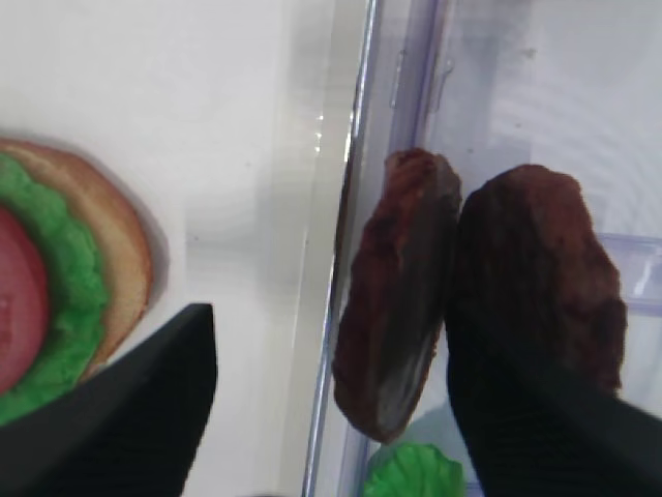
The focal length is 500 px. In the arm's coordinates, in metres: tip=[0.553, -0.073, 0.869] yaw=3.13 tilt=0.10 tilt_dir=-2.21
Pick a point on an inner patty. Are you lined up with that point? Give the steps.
Inner patty: pixel (399, 351)
Going straight down, the gripper lands at: (331, 330)
Gap right in the picture ~ 0.017 m
Gap up in the picture ~ -0.007 m
Picture right, in the arm's axes = (cos(yaw), sin(yaw)) = (cos(3.13), sin(3.13)) = (-1.000, 0.012)
Picture up, in the arm's axes = (-sin(yaw), cos(yaw)) = (-0.012, -1.000)
Move = gap right * picture right + gap up * picture up = 0.017 * (-1.000, 0.012) + (-0.007) * (-0.012, -1.000) = (-0.017, 0.007) m
Target = tip + move = (0.553, -0.073) + (-0.017, 0.007) = (0.536, -0.066) m
Length of the move = sqrt((-0.017)**2 + 0.007**2) = 0.018 m
Lined up (within 0.02 m)? 0.018 < 0.02, so yes
